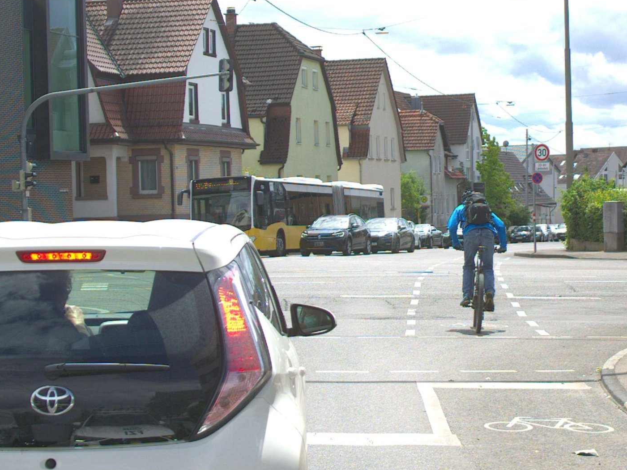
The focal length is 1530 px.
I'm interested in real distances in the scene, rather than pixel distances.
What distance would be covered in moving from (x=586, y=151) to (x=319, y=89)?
23810 millimetres

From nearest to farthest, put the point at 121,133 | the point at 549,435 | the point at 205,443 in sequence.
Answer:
1. the point at 205,443
2. the point at 549,435
3. the point at 121,133

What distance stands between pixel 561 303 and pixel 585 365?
1023 centimetres

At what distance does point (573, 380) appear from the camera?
45.9 feet

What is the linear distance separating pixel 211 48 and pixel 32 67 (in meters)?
14.8

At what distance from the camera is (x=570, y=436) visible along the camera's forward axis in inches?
413

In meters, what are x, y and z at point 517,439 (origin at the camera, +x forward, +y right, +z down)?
(10.37, 1.38, 1.38)

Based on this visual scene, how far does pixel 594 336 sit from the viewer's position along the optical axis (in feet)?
61.8

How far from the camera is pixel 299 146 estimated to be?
75.1 metres

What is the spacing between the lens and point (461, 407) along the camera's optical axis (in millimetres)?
11955

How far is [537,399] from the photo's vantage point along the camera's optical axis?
40.9ft

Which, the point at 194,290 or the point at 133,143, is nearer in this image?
the point at 194,290

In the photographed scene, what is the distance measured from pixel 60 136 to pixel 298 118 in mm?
24901

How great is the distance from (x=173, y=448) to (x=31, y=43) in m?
47.2

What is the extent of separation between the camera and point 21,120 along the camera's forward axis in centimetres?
4996

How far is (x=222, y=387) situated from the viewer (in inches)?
193

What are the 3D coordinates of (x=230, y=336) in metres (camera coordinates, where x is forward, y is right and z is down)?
(5.18, -0.28, 0.34)

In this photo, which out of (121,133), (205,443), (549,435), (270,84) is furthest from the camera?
(270,84)

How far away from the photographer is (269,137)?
7529cm

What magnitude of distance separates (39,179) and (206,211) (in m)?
8.44

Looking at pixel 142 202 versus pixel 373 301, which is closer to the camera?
pixel 373 301

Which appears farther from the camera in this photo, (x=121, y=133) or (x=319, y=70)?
(x=319, y=70)

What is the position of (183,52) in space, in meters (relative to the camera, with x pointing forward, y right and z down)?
(63.44, -5.36, -7.46)
